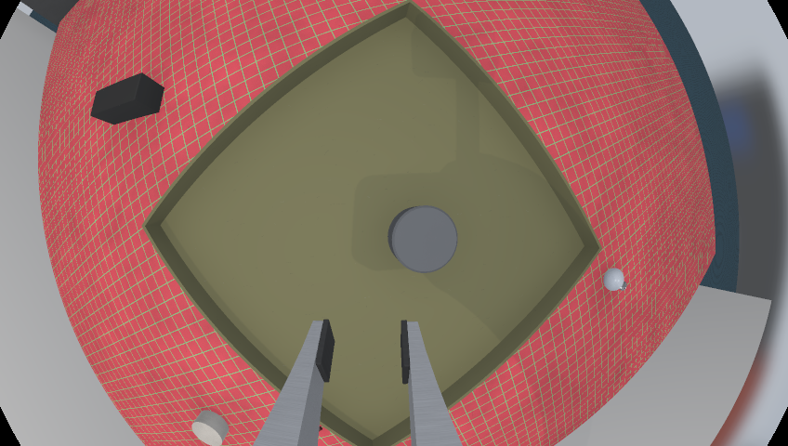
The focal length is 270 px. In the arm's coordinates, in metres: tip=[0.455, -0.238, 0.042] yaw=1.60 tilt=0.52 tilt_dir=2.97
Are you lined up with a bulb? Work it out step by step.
Bulb: pixel (614, 280)
Where the gripper would land: (362, 276)
Error right in the image ≈ 0.268 m
Error up in the image ≈ -0.026 m
Image right, in the arm's axes = (cos(yaw), sin(yaw)) = (cos(1.60), sin(1.60)) = (-0.029, 1.000)
Image up, in the arm's axes = (-sin(yaw), cos(yaw)) = (-1.000, -0.029)
Move = error right × image right + error up × image up = 0.268 × (-0.029, 1.000) + (-0.026) × (-1.000, -0.029) = (0.018, 0.269) m
Target = tip + move = (0.455, -0.238) + (0.018, 0.269) = (0.473, 0.031) m
Length of the move = √(0.018² + 0.269²) = 0.270 m
Lined up (within 0.02 m)? 0.270 ≥ 0.02, so no
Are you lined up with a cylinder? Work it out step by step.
Cylinder: pixel (423, 238)
Where the gripper would land: (362, 276)
Error right in the image ≈ 0.042 m
Error up in the image ≈ 0.032 m
Image right, in the arm's axes = (cos(yaw), sin(yaw)) = (cos(1.60), sin(1.60)) = (-0.029, 1.000)
Image up, in the arm's axes = (-sin(yaw), cos(yaw)) = (-1.000, -0.029)
Move = error right × image right + error up × image up = 0.042 × (-0.029, 1.000) + 0.032 × (-1.000, -0.029) = (-0.033, 0.041) m
Target = tip + move = (0.455, -0.238) + (-0.033, 0.041) = (0.422, -0.197) m
Length of the move = √((-0.033)² + 0.041²) = 0.053 m
Lined up (within 0.02 m)? 0.053 ≥ 0.02, so no
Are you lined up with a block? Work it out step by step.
Block: pixel (127, 99)
Where the gripper would land: (362, 276)
Error right in the image ≈ -0.216 m
Error up in the image ≈ 0.155 m
Image right, in the arm's axes = (cos(yaw), sin(yaw)) = (cos(1.60), sin(1.60)) = (-0.029, 1.000)
Image up, in the arm's axes = (-sin(yaw), cos(yaw)) = (-1.000, -0.029)
Move = error right × image right + error up × image up = -0.216 × (-0.029, 1.000) + 0.155 × (-1.000, -0.029) = (-0.149, -0.220) m
Target = tip + move = (0.455, -0.238) + (-0.149, -0.220) = (0.306, -0.458) m
Length of the move = √((-0.149)² + (-0.220)²) = 0.266 m
Lined up (within 0.02 m)? 0.266 ≥ 0.02, so no
